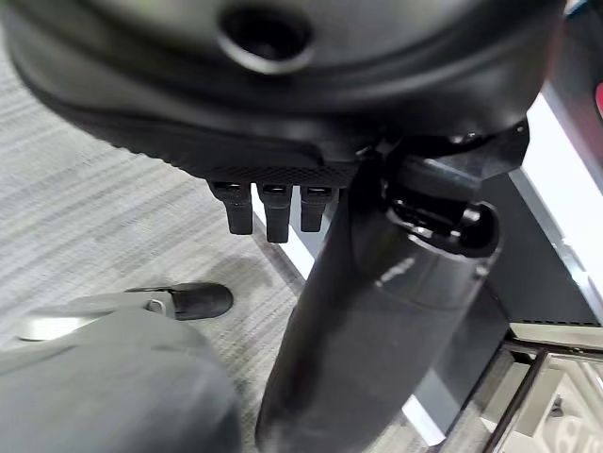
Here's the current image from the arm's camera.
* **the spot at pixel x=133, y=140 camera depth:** 0.063 meters.
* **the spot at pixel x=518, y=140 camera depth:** 0.060 meters.
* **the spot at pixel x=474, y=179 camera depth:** 0.062 meters.
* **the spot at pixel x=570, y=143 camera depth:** 0.205 meters.
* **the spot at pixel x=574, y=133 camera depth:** 0.213 meters.
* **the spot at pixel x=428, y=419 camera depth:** 0.560 meters.
